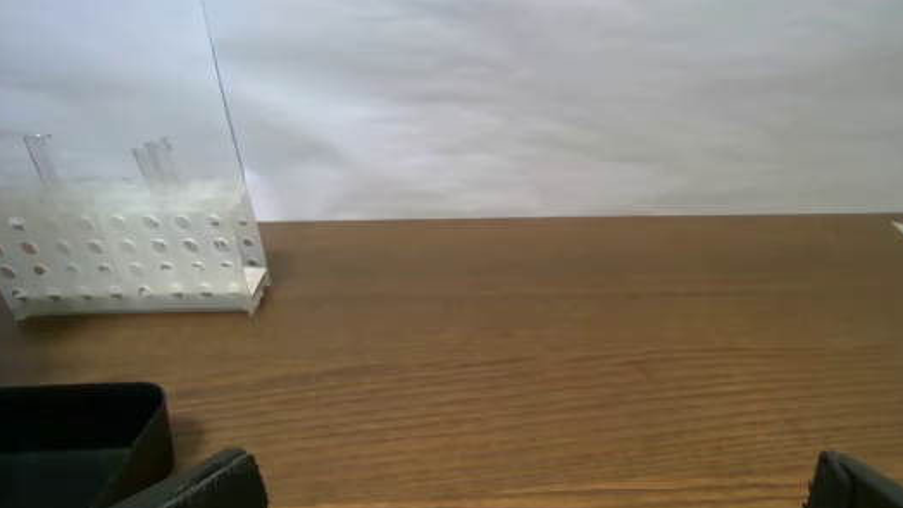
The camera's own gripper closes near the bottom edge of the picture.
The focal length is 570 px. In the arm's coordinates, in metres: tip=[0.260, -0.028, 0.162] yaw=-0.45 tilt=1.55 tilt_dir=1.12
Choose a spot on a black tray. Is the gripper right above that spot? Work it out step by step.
Black tray: pixel (78, 438)
Where the gripper would land: below the picture
Offset right in the picture ≈ -0.262 m
Offset up in the picture ≈ 0.171 m
Picture right, in the arm's axes = (cos(yaw), sin(yaw)) = (cos(-0.45), sin(-0.45)) = (0.900, -0.435)
Picture up, in the arm's axes = (-sin(yaw), cos(yaw)) = (0.435, 0.900)
Move = offset right · picture right + offset up · picture up = -0.262 · (0.900, -0.435) + 0.171 · (0.435, 0.900) = (-0.161, 0.268) m
Target = tip + move = (0.260, -0.028) + (-0.161, 0.268) = (0.099, 0.240) m
Distance to move = √((-0.161)² + 0.268²) = 0.313 m
Lined up (within 0.02 m)? 0.313 ≥ 0.02, so no
